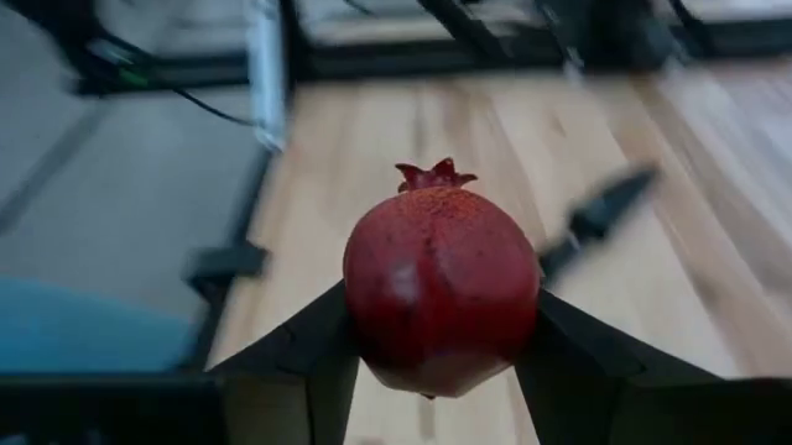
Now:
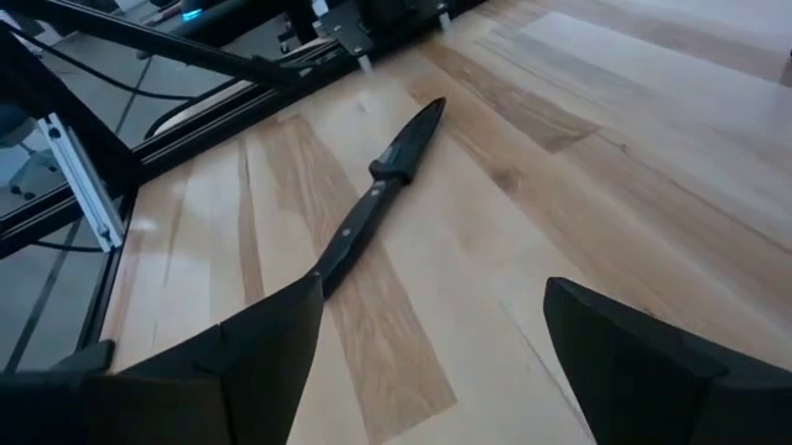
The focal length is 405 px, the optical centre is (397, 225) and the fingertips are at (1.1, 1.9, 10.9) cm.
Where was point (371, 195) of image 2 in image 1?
[572, 246]
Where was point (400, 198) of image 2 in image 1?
[588, 253]
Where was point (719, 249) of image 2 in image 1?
out of view
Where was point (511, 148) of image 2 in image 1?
[722, 262]
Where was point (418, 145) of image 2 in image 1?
[619, 205]
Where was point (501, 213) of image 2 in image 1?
[695, 325]
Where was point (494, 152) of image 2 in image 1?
[701, 256]
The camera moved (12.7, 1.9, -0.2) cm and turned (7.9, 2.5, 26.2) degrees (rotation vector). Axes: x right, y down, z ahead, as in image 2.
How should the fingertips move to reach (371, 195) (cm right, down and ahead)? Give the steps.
In image 1: (572, 246)
Lens distortion: small
Corrected for the turn = (572, 246) rotated by (-7.9, -2.5, -26.2) degrees = (556, 225)
Disparity in x = 556 - 371 = 185 px
Pixels from centre = 556 - 397 = 159 px
Depth = (focal length · move right - pixels from centre · move ahead) / disparity = (405 · 12.7 - 159 · (-0.2)) / 185 = (5143.5 - (-31.8)) / 185 = 5175.3 / 185 = 28.0 cm
Right of the camera = (x - centre x) · depth / focal length = (371 - 397) · 28.0 / 405 = -1.8 cm
Down from the camera = (y - centre y) · depth / focal length = (195 - 225) · 28.0 / 405 = -2.1 cm
Offset = (right, down, depth) - fingertips = (-1.8, -2.1, 28.0) - (1.1, 1.9, 10.9) = (-2.9, -4.0, 17.1) cm
Between the fingers? no
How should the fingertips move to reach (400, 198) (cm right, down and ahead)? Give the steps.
In image 1: (588, 253)
Lens distortion: small
Corrected for the turn = (588, 253) rotated by (-7.9, -2.5, -26.2) degrees = (573, 224)
Disparity in x = 573 - 400 = 173 px
Pixels from centre = 573 - 397 = 176 px
Depth = (focal length · move right - pixels from centre · move ahead) / disparity = (405 · 12.7 - 176 · (-0.2)) / 173 = (5143.5 - (-35.2)) / 173 = 5178.7 / 173 = 29.9 cm
Right of the camera = (x - centre x) · depth / focal length = (400 - 397) · 29.9 / 405 = 0.2 cm
Down from the camera = (y - centre y) · depth / focal length = (198 - 225) · 29.9 / 405 = -2.0 cm
Offset = (right, down, depth) - fingertips = (0.2, -2.0, 29.9) - (1.1, 1.9, 10.9) = (-0.9, -3.9, 19.0) cm
Between the fingers? no
